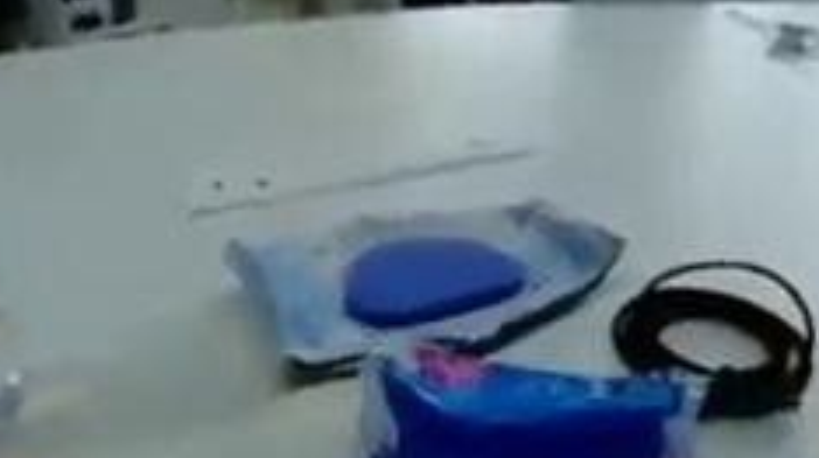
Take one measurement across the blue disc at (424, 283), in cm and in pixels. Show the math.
Actual size: about 10.2 cm
Endpoints: (344, 283), (523, 283)
Size in pixels = 523 - 344 = 179 px
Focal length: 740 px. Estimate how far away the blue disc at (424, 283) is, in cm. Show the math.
Depth = focal length * actual size / size in pixels = 740 * 10.2 / 179 = 42.2 cm
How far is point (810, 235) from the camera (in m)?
0.522
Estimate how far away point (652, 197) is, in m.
0.574
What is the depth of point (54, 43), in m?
1.797
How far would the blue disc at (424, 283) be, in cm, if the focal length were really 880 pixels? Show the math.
Depth = focal length * actual size / size in pixels = 880 * 10.2 / 179 = 50.1 cm
